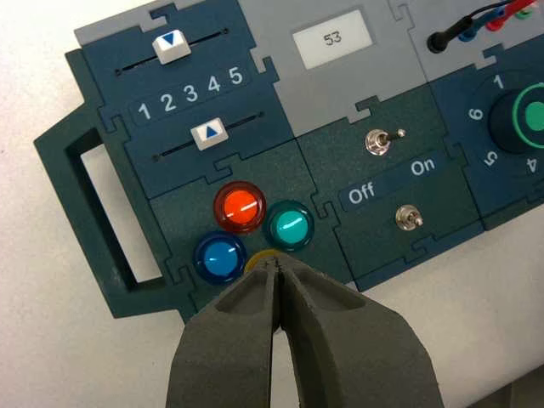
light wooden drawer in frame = No.
the spot at (172, 76) observed depth (cm) = 22
range to the green button at (290, 227) (cm) = 23
